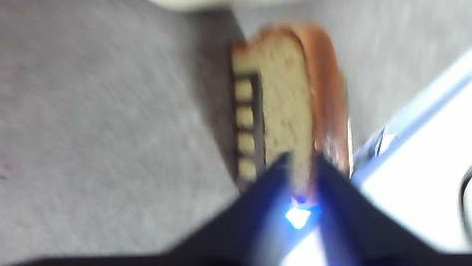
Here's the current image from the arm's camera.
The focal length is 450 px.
fingertip approach offset of the bread at (x=286, y=93)	125 mm
the bread at (x=286, y=93) sideways distance from gripper	9 mm left
